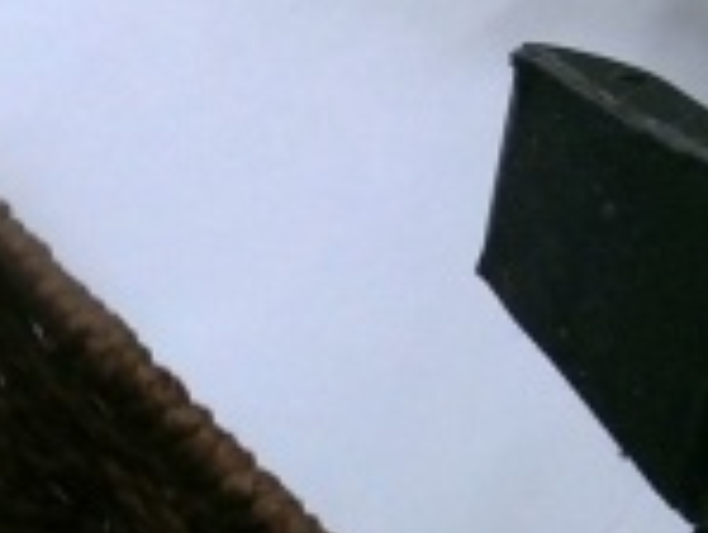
How far from the camera would you say the spot at pixel (396, 392) is? [inches] No need to be exact.
=> 11 inches
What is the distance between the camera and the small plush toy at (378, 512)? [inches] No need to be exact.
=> I can't tell, because I don't see any small plush toy.
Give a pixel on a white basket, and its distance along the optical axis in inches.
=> I can't see the white basket here.
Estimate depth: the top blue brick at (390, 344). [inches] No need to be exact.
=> No top blue brick in view, so I can't say.
Where in the image do you see the basket, and how far from the camera (in inches)?
=> (64, 449), 6 inches
Would you say the spot at pixel (2, 2) sits under 28 inches away from the camera?
=> yes
